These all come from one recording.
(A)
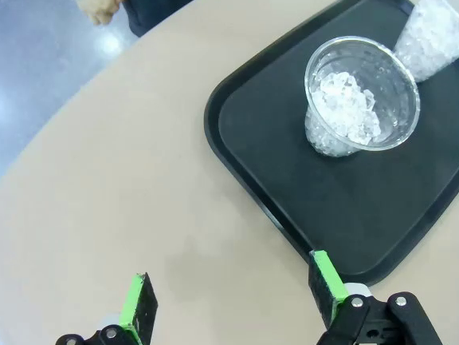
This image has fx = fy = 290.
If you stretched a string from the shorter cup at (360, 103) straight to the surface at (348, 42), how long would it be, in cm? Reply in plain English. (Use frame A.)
They're about 5.6 centimeters apart.

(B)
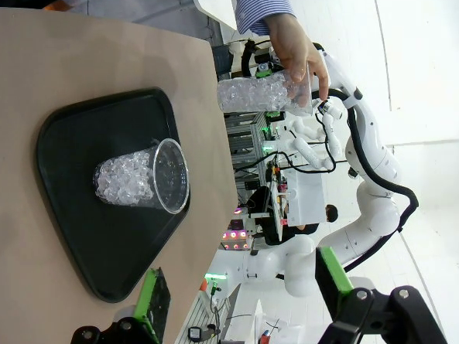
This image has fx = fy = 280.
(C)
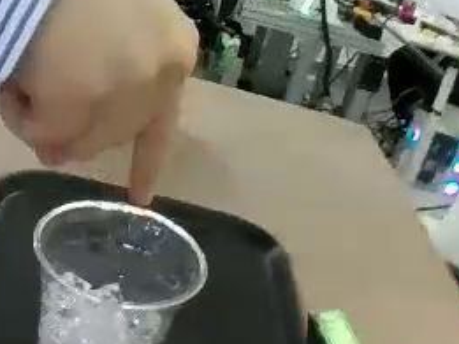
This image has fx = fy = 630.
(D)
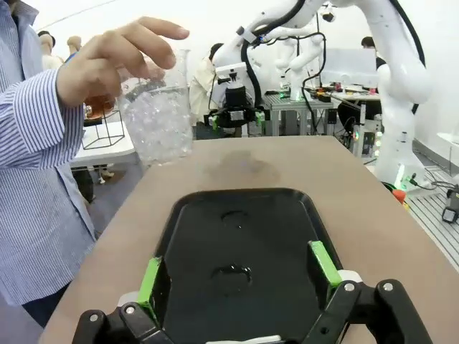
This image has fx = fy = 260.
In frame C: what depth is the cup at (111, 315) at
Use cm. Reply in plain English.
Depth: 30.3 centimeters.

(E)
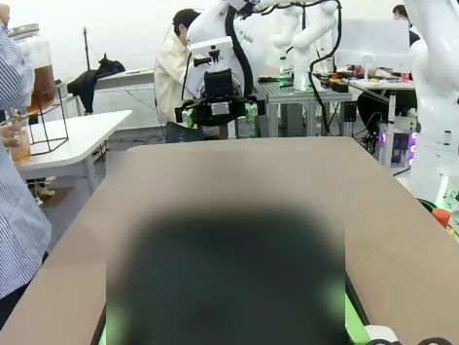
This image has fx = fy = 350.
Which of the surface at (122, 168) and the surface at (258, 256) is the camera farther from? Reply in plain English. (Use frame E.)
The surface at (122, 168) is the more distant one.

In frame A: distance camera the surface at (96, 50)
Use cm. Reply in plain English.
Roughly 137.3 centimeters from the viewpoint.

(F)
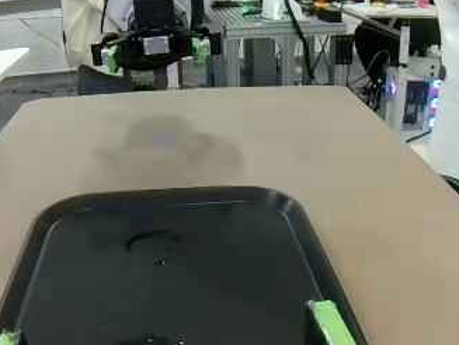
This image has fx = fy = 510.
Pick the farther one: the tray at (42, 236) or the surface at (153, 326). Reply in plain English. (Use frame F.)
My answer is the tray at (42, 236).

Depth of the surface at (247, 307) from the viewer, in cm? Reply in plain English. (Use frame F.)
About 39.0 centimeters from the camera.

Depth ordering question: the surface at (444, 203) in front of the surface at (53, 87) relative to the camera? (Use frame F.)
yes

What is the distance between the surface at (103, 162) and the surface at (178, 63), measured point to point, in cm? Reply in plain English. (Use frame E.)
That's roughly 162.0 centimeters.

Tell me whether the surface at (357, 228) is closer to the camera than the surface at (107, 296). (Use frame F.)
no

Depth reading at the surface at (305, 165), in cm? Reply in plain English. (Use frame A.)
I'd say 30.0 centimeters.

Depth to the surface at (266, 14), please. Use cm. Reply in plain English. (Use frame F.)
That's 252.7 centimeters.

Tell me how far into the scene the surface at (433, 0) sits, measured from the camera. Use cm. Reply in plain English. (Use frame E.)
Close to 57.1 centimeters.

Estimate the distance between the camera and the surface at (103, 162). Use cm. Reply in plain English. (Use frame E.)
It's about 335.2 centimeters away.

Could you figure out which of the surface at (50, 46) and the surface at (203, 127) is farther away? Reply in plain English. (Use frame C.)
The surface at (203, 127) is the more distant one.

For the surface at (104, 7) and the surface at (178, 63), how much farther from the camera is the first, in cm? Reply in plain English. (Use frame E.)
I'd say 169.2 centimeters.

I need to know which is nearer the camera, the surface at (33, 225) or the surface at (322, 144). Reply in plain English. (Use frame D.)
The surface at (33, 225) is the nearer one.

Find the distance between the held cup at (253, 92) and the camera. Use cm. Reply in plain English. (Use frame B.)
Estimated at 43.3 centimeters.

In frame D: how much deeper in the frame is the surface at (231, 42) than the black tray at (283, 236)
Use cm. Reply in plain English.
It's 24.4 centimeters deeper.

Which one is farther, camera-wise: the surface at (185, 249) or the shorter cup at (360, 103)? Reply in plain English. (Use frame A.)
That's the surface at (185, 249).

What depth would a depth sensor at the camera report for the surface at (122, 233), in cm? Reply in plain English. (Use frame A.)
Roughly 31.1 centimeters from the viewpoint.

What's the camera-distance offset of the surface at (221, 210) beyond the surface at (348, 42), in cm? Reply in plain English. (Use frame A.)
10.9 centimeters more distance.

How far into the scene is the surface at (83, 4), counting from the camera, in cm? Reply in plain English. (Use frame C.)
Close to 21.0 centimeters.

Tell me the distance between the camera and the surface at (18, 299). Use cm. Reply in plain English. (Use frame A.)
Approximately 31.1 centimeters.

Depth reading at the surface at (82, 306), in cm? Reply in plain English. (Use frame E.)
36.0 centimeters from the camera.

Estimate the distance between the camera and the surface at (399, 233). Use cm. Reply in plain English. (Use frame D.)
I'd estimate 39.3 centimeters.

